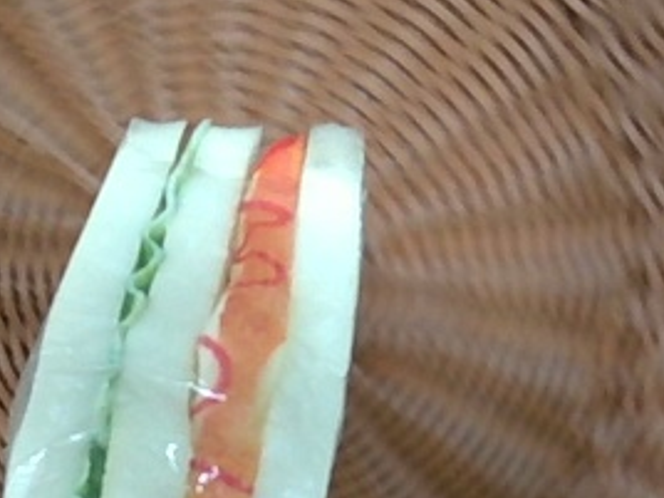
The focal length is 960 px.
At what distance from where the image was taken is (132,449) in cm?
13.3

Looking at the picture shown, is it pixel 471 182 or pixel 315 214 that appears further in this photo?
pixel 471 182

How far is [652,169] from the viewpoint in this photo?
26.2 centimetres

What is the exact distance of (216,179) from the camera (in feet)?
0.531

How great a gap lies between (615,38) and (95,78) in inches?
5.28

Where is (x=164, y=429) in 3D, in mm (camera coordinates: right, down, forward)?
(-24, 26, 135)

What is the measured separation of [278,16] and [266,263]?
0.125 metres

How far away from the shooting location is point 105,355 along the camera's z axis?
140mm

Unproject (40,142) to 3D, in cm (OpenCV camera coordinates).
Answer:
(-8.1, -2.9, 26.4)

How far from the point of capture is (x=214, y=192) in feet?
0.526

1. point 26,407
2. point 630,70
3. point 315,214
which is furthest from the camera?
point 630,70

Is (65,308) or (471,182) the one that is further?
(471,182)

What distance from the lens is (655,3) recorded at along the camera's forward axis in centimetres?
24.4

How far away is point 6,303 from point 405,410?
117mm

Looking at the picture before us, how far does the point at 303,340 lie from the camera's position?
14.7 centimetres

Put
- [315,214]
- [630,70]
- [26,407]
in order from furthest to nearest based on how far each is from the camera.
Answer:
1. [630,70]
2. [315,214]
3. [26,407]

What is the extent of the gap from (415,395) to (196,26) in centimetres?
11.6

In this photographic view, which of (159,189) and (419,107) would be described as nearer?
(159,189)

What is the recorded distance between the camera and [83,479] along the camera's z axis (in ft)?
0.423

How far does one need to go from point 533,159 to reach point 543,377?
5.9cm

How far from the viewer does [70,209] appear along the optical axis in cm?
26.5

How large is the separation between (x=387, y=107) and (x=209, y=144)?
4.18 inches

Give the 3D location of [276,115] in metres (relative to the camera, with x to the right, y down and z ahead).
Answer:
(-0.016, -0.035, 0.263)
